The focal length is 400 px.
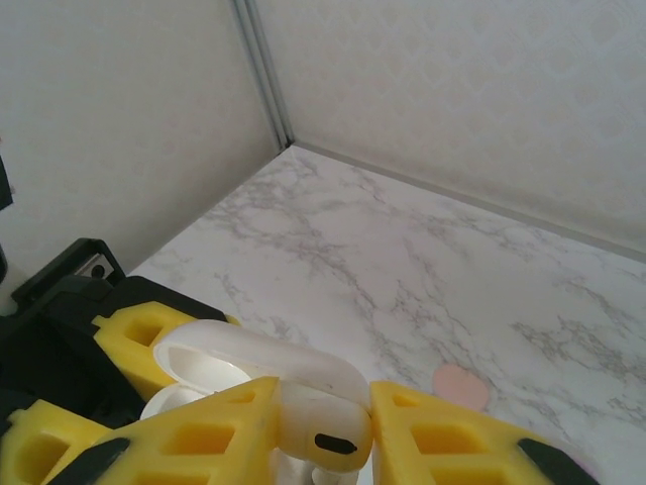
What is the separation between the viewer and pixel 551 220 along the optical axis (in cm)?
57.8

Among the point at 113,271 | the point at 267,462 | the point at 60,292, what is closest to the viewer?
the point at 267,462

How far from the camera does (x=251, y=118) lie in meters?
0.84

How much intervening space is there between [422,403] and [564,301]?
1.619ft

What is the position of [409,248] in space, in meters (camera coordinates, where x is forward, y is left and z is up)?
(0.593, -0.128, -0.004)

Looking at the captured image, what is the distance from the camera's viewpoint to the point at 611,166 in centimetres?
47.6

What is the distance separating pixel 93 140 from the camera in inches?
24.37

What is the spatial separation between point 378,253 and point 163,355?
511mm

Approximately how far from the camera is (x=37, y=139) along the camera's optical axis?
0.56 metres

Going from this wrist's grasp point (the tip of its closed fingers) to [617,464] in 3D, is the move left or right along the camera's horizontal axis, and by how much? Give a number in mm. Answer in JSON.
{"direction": "right", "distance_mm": 270}

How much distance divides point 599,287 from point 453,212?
219 millimetres

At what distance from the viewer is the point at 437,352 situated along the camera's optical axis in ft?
1.55

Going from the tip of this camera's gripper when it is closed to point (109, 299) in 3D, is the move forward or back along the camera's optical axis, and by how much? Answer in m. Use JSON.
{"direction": "forward", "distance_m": 0.035}

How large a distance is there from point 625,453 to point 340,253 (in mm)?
398

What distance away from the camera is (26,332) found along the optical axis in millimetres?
120

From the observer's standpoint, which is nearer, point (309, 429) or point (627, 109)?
point (309, 429)

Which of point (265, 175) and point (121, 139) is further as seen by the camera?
point (265, 175)

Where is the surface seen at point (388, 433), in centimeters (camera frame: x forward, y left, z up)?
(6.6, -1.1, -3.1)

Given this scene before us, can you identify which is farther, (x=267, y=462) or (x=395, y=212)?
(x=395, y=212)

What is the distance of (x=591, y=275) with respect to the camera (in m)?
0.50

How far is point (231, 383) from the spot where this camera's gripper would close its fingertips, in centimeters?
2.6

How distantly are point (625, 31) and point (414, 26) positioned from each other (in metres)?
0.24

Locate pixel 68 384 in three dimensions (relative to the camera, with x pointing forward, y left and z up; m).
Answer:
(0.131, 0.084, -0.046)

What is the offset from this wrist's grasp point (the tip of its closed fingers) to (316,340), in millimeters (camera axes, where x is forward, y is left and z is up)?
(426, 9, -87)

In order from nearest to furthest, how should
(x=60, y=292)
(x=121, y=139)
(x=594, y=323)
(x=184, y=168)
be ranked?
(x=60, y=292) → (x=594, y=323) → (x=121, y=139) → (x=184, y=168)

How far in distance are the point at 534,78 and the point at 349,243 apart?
32.6 cm

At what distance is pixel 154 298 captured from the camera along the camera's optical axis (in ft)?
0.43
